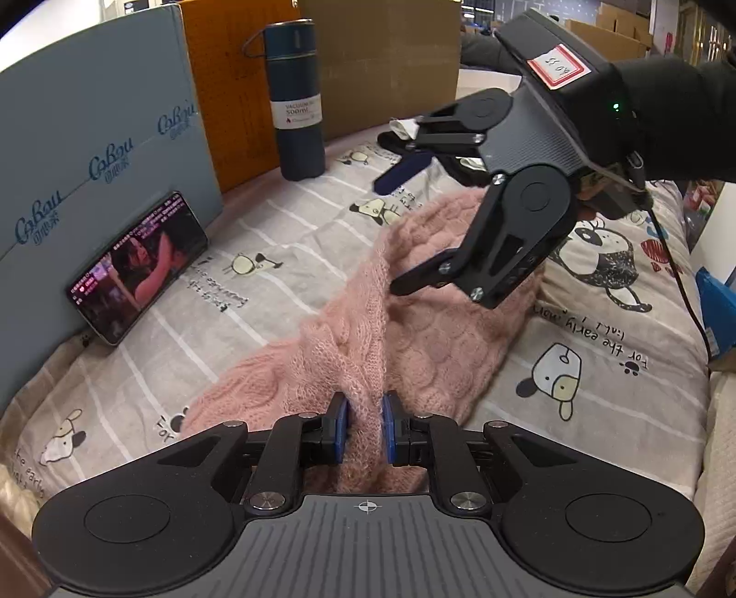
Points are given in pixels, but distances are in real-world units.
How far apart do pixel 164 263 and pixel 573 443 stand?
0.385 m

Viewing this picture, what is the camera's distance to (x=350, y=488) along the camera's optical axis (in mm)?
127

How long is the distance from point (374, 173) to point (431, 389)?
13.45 inches

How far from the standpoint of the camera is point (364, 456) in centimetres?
12.9

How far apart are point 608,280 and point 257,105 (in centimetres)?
48.4

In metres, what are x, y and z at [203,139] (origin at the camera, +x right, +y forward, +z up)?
(-0.189, 0.318, 0.201)

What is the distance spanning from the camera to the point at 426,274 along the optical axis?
0.212 m

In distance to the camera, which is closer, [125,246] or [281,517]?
[281,517]

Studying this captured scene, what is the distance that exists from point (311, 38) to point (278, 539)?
0.452 meters

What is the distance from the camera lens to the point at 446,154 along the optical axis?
222 mm

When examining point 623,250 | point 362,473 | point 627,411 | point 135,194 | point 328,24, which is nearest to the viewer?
point 362,473

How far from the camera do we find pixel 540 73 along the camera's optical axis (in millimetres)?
115

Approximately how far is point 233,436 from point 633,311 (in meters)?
0.338

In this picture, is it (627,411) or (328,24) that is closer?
(627,411)

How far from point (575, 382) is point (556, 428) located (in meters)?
0.043

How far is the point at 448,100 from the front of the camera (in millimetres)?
662

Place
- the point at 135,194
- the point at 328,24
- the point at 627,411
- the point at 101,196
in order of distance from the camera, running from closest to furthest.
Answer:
the point at 627,411 → the point at 101,196 → the point at 135,194 → the point at 328,24

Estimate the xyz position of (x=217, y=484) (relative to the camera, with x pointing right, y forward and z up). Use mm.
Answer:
(-35, 67, -39)

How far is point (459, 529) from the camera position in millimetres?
52

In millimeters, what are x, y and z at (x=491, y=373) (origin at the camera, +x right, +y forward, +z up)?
(82, 222, -39)

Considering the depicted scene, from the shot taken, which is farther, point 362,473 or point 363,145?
point 363,145

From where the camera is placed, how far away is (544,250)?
0.532ft

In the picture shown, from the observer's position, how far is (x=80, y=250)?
0.722ft
